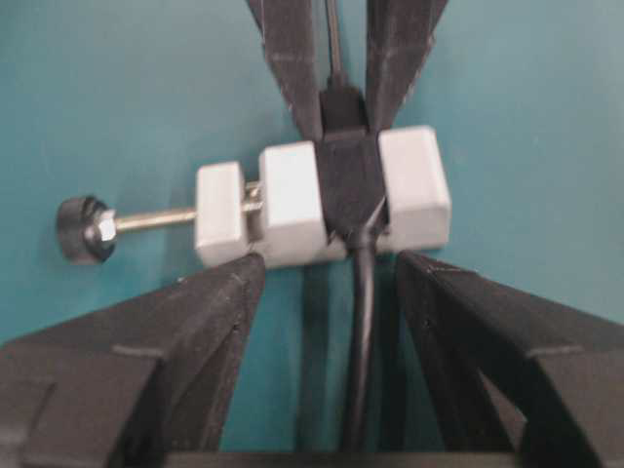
**What's the range from the camera to the spot at pixel (155,236), in centimeters?**
Its depth is about 16.6 centimetres.

**What's the range from the camera to the spot at pixel (478,352), in centimeters?**
Its depth is about 9.6 centimetres.

**What's the range from the camera to the spot at pixel (596,136), in centimeters?**
Its depth is about 16.1 centimetres.

**What's the range from the camera to the spot at pixel (236,278), in centimeters?**
Its depth is about 12.3 centimetres.

**What's the range from the camera to the spot at pixel (512,107), in centimeters?**
Its depth is about 16.8 centimetres.

**What's the range from the camera to the spot at pixel (419,217), in centimeters?**
Its depth is about 15.2 centimetres.

**How far off is the spot at pixel (253,113) from whoever took this picture, in centimeters?**
Roughly 17.9 centimetres from the viewpoint.

**Length of the straight line joining the spot at pixel (478,352) and the spot at pixel (155,236), in centimeters?**
That's roughly 9.8 centimetres.

